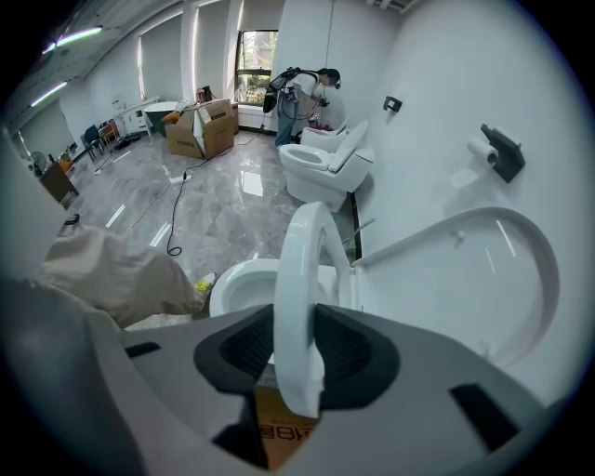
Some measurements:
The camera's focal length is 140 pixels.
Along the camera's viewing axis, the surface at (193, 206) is 1.06 m out.
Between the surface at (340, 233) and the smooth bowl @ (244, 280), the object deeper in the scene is the surface at (340, 233).
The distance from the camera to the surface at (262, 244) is 1.01 m.
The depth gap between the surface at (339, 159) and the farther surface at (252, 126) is 1.11 m.
